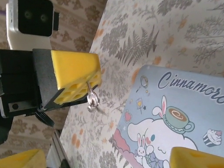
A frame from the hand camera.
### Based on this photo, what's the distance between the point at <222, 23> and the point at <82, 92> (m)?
Approximately 0.225 m.

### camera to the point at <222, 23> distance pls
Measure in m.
Approximately 0.251 m.

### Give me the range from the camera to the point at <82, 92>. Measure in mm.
Approximately 174 mm.

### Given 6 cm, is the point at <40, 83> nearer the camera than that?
No.

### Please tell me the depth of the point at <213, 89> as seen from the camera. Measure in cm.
Approximately 15.3 cm.

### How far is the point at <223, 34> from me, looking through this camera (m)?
Approximately 0.244 m.

